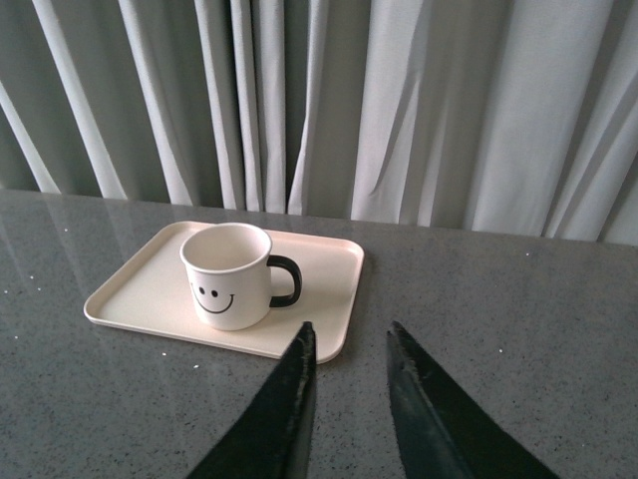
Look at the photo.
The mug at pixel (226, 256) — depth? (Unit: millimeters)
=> 464 mm
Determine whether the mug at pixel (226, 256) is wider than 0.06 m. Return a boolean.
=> True
